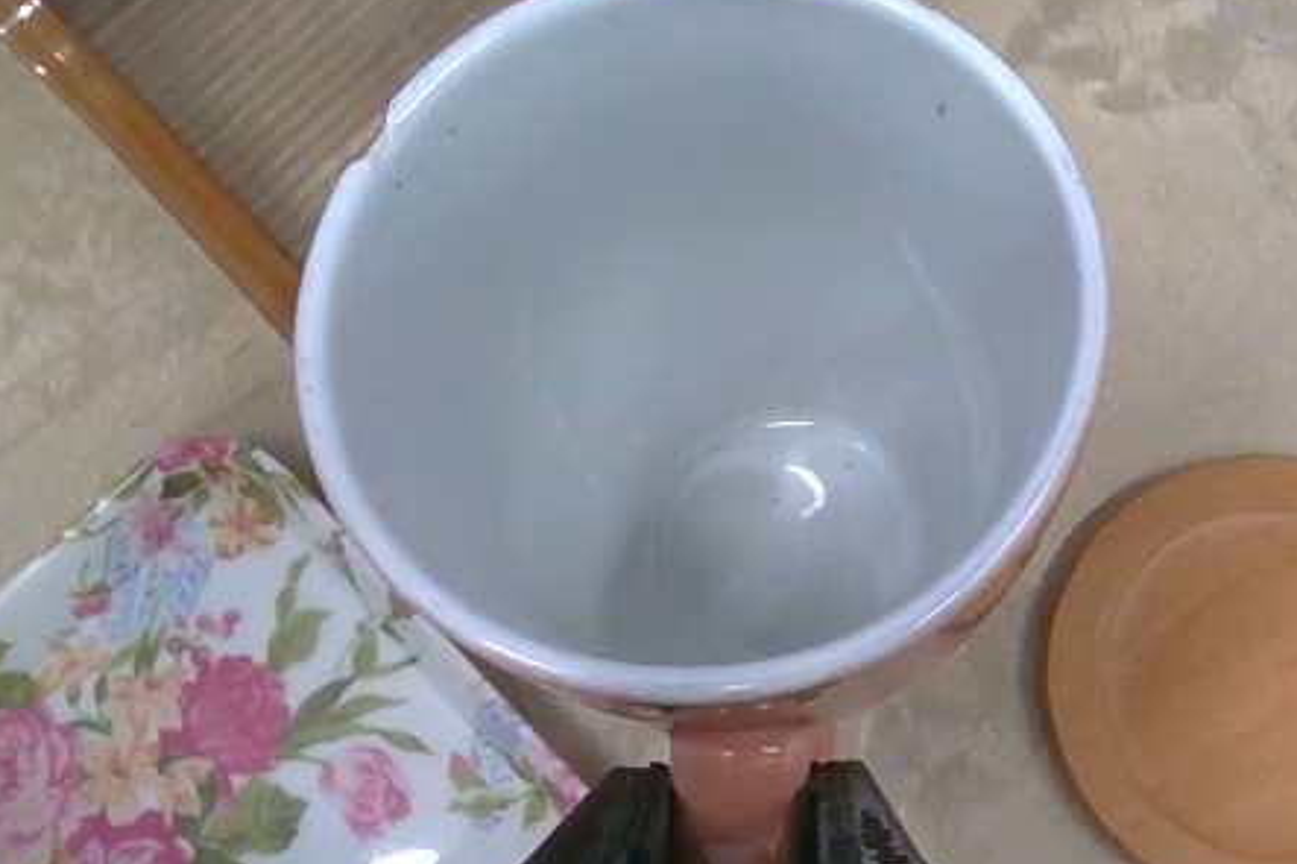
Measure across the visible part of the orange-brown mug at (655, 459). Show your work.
Actual size ~ 7.5 cm
Opposite edges: (302, 293), (981, 613)
Size in the image = sqrt((981 - 302)**2 + (613 - 293)**2) = 751 px
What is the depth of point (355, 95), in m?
0.29
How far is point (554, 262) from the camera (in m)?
0.16
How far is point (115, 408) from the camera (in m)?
0.28
